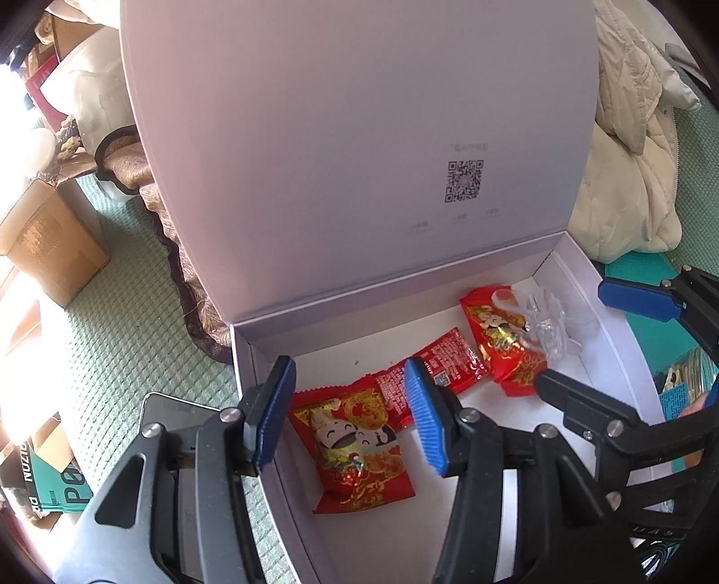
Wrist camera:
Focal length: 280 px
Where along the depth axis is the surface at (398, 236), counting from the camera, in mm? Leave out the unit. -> 111
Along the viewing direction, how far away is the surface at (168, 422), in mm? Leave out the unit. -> 128
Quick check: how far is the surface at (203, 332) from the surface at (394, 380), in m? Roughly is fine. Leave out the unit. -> 0.12
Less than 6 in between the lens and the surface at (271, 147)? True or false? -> True.
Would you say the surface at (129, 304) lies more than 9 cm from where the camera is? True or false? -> True.
